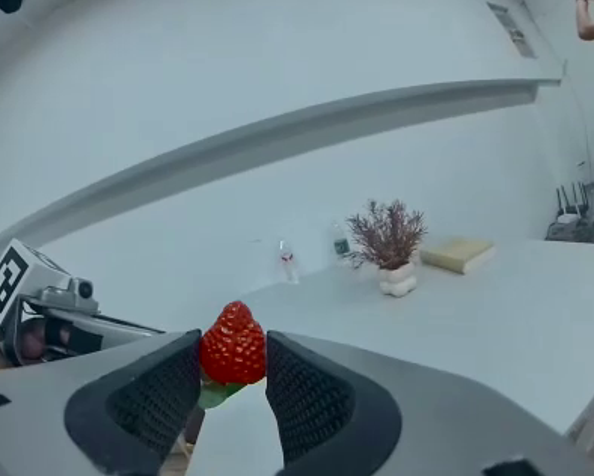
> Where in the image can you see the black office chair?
no black office chair visible
> How far does the point at <380, 145> lie from the point of view of this shot?
113.4 cm
> How far into the scene is the strawberry seen at <231, 345>, counting from the camera?
10.3 cm
> How far does the point at <148, 232> sit from the point at <376, 56>?
144.2 cm
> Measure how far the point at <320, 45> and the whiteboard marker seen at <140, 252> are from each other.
whiteboard marker not visible
